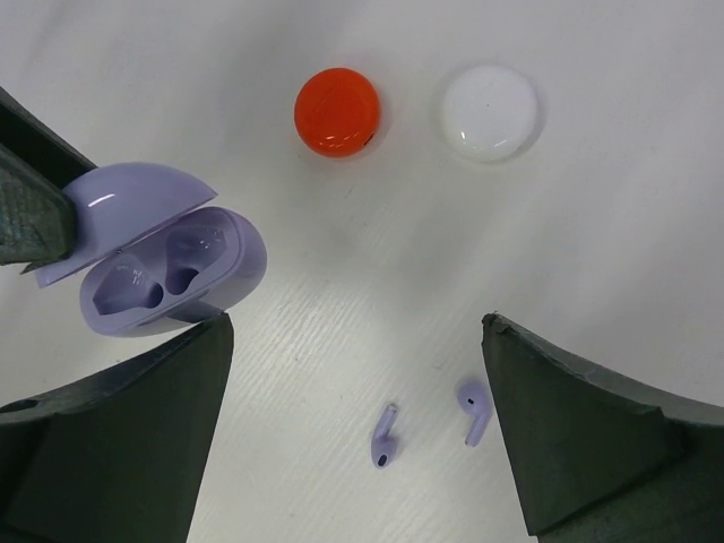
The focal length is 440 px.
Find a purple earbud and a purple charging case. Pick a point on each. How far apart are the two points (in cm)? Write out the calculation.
Purple earbud: pixel (473, 398), depth ≈ 22.5 cm
Purple charging case: pixel (177, 263), depth ≈ 11.4 cm
Gap in the image plane ≈ 12.4 cm
Depth gap = 22.5 - 11.4 = 11.1 cm
Distance = sqrt(gap in the image plane^2 + depth gap^2) = sqrt(12.4^2 + 11.1^2) = 16.6 cm
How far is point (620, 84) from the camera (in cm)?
22.5
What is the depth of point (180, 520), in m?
0.106
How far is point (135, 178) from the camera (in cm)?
9.6
